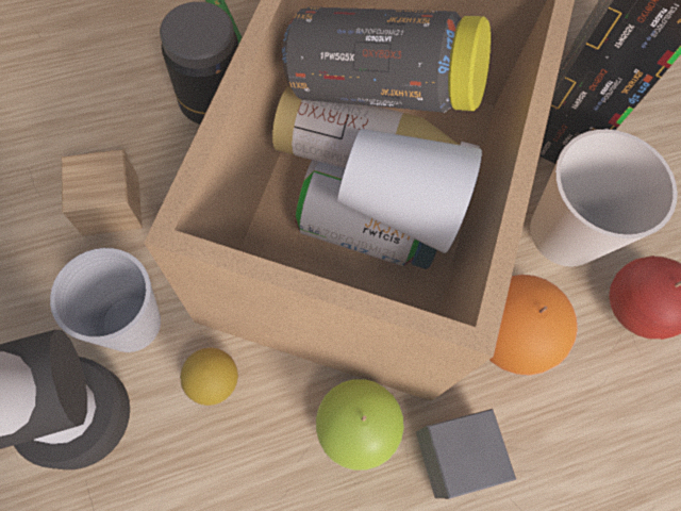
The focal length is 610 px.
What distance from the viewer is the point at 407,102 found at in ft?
1.267

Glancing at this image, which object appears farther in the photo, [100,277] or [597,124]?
[597,124]

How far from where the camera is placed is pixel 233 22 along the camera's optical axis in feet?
1.934

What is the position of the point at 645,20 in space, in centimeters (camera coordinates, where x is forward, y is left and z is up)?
(40.4, -20.1, 15.5)

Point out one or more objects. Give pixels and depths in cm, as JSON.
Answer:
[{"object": "ball", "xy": [209, 376], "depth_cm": 44.0}, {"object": "cube", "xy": [100, 193], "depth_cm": 48.0}, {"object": "jar", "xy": [197, 53], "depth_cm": 47.6}, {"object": "cup", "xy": [604, 196], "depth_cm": 52.6}]

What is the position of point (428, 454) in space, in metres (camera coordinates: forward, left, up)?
(0.447, -0.064, -0.145)

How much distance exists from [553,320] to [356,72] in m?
0.224

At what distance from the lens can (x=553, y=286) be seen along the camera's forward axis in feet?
1.509

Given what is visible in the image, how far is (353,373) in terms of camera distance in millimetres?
480

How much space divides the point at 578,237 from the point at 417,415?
185 mm

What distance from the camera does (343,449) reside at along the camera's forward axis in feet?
1.377

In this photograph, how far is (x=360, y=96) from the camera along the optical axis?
394 millimetres

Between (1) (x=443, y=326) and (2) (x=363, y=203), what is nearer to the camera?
(1) (x=443, y=326)

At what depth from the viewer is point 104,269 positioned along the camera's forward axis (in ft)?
1.481

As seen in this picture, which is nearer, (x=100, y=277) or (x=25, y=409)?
(x=25, y=409)

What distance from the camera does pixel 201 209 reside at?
380 mm

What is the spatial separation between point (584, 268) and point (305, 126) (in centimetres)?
27.8

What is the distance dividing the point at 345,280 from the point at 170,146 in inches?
7.95
